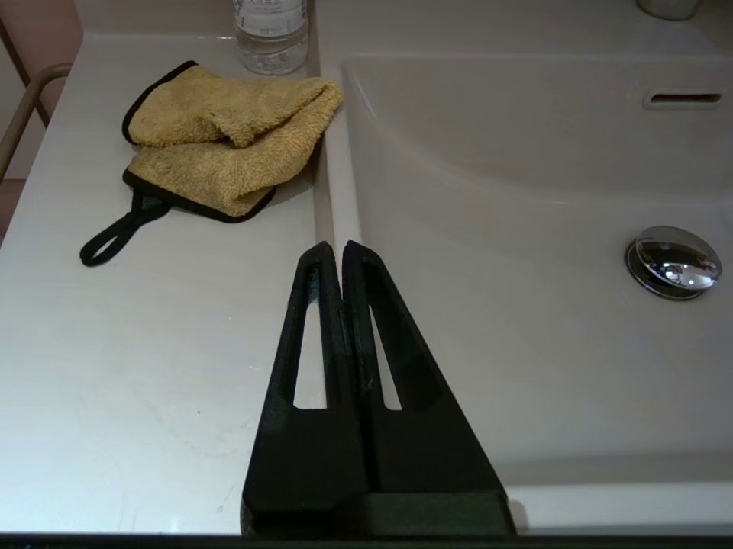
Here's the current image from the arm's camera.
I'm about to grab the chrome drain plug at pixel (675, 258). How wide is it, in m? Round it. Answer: The chrome drain plug at pixel (675, 258): about 0.07 m.
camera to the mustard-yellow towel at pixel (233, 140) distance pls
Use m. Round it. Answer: Depth: 0.32 m.
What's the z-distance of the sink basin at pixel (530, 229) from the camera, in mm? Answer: I'd estimate 432 mm.
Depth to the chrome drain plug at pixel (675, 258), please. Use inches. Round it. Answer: I'd estimate 16 in.
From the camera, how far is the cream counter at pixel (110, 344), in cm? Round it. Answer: 29 cm or so.
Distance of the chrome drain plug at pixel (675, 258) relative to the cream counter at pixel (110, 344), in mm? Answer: Looks like 435 mm.
